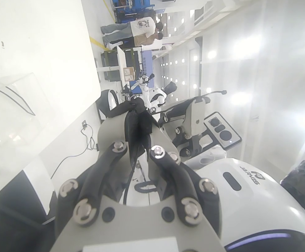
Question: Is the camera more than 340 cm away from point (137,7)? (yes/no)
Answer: Yes

